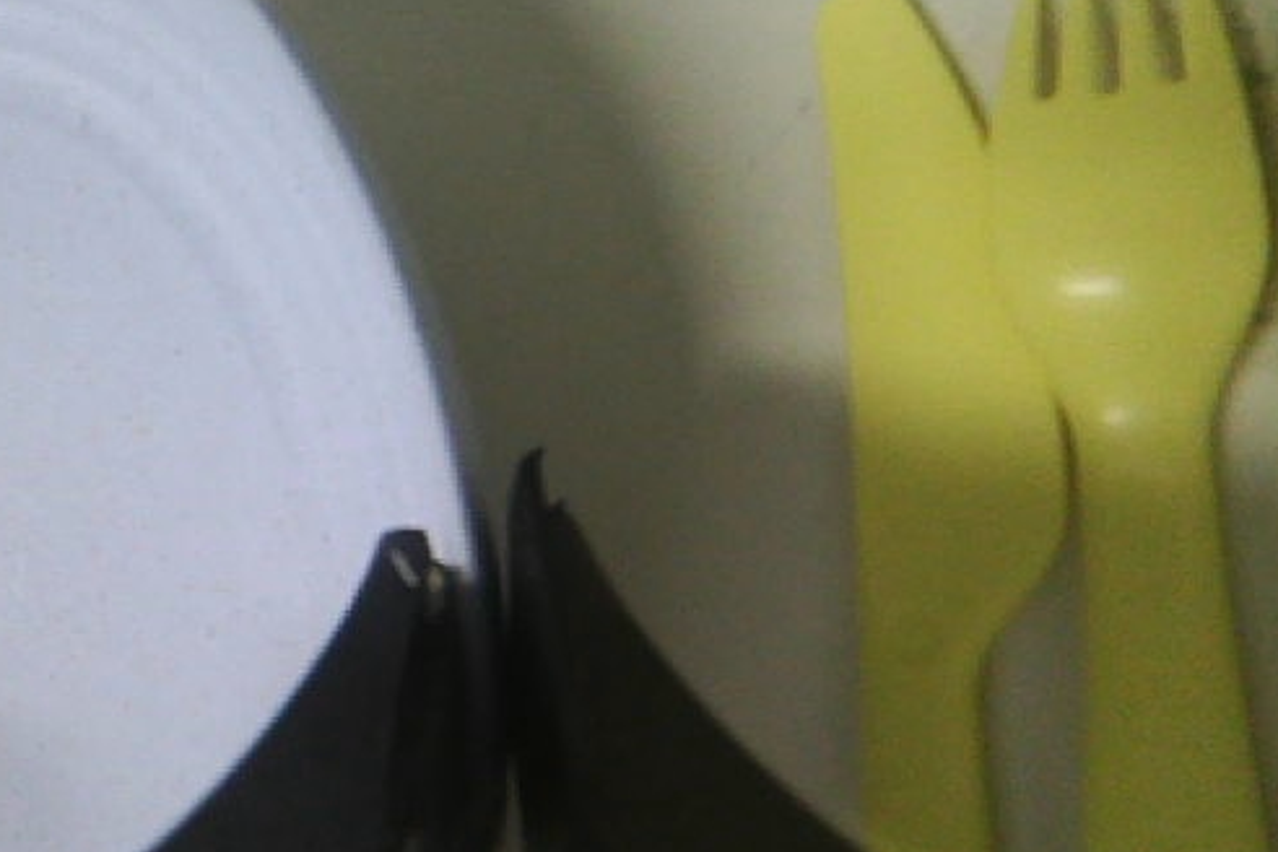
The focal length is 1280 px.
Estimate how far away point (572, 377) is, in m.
0.168
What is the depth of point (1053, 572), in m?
0.130
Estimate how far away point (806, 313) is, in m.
0.154
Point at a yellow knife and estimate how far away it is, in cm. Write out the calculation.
Location: (933, 432)
Edge pixels: (852, 456), (1059, 444)
Size in the image = √((1059 - 852)² + (456 - 444)²) = 207 px
Physical size ≈ 2.1 cm
Depth = focal length × physical size / size in the image = 1280 × 2.1 / 207 = 13.0 cm
